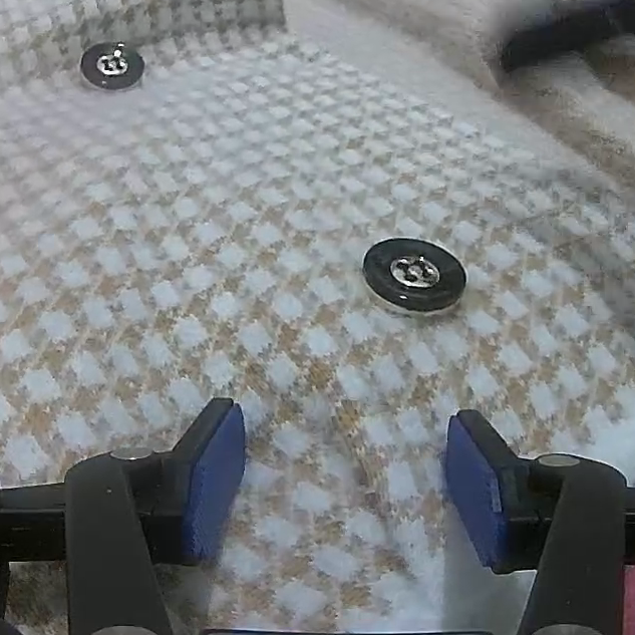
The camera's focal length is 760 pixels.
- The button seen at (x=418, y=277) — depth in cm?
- 19 cm.
